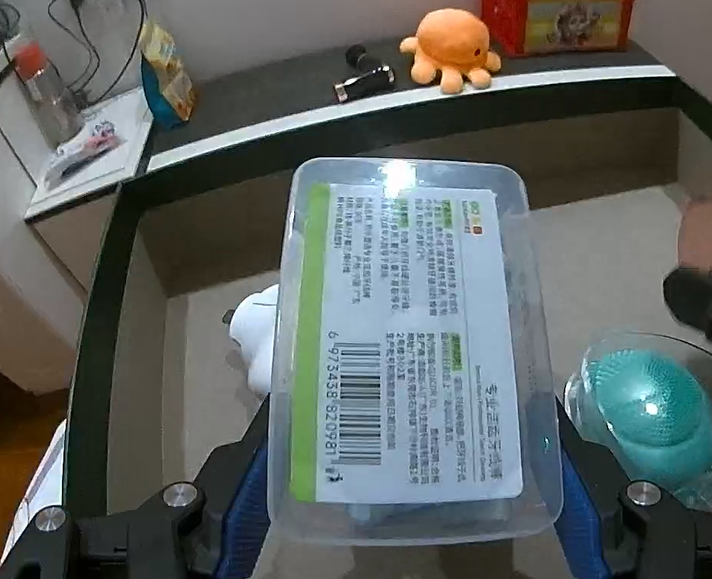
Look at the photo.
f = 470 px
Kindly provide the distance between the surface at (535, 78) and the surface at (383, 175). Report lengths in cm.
89.9 centimeters
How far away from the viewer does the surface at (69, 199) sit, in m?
0.800 meters
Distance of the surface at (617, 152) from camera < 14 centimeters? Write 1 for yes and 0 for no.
0
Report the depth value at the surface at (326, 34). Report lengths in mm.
1020 millimeters
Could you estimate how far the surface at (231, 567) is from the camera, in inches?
2.7 inches
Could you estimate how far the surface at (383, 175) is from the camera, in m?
0.107 meters
